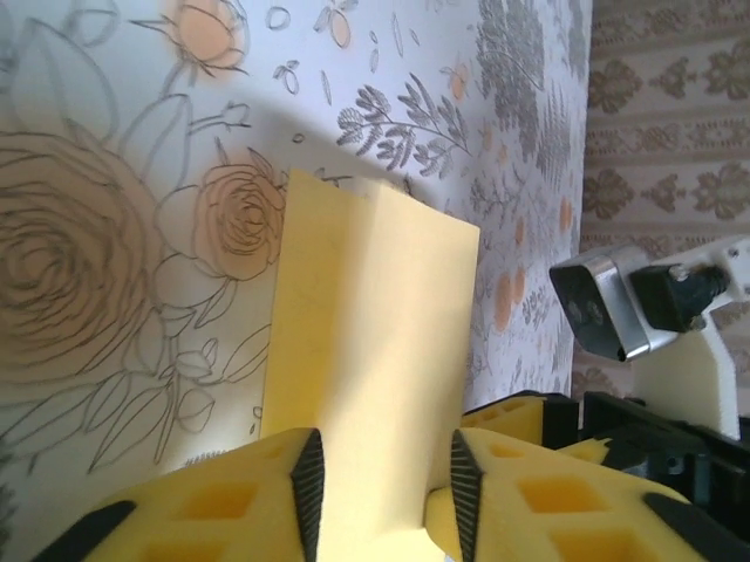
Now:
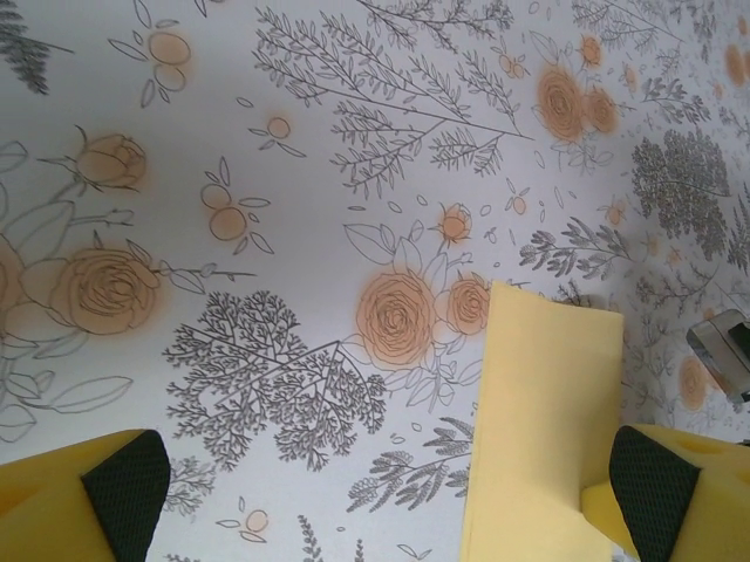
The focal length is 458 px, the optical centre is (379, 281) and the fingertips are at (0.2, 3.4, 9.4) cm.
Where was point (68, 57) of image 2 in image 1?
out of view
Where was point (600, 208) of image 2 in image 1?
[443, 71]
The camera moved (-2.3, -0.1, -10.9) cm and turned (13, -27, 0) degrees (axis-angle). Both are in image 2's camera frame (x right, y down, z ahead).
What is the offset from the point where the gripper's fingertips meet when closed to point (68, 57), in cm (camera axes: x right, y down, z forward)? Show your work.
Match in image 1: out of view, so can't triangulate
Depth by eye ≈ 13.6 cm
Right of the camera = (x - centre x) * depth / focal length = (68 - 379) * 13.6 / 458 = -9.2 cm
Down from the camera = (y - centre y) * depth / focal length = (57 - 281) * 13.6 / 458 = -6.7 cm
Offset = (right, down, depth) - fingertips = (-9.2, -6.7, 13.6) - (0.2, 3.4, 9.4) = (-9.4, -10.1, 4.2) cm
Between the fingers? no
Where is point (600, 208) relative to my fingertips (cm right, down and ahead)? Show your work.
Match in image 1: (443, 71)
Lens distortion: small
With the camera's turn undone = (443, 71) rotated by (-13, 27, 0) degrees = (683, 160)
Shift in x = 683 - 600 = 83 px
Pixels from centre = 683 - 379 = 304 px
Depth = (focal length * move right - pixels from centre * move ahead) / shift = (458 * (-2.3) - 304 * (-10.9)) / 83 = (-1053.4 - (-3313.6)) / 83 = 2260.2 / 83 = 27.2 cm
Right of the camera ≈ 13.3 cm
Down from the camera ≈ -4.4 cm
Offset = (right, down, depth) - fingertips = (13.3, -4.4, 27.2) - (0.2, 3.4, 9.4) = (13.1, -7.8, 17.8) cm
Between the fingers? no
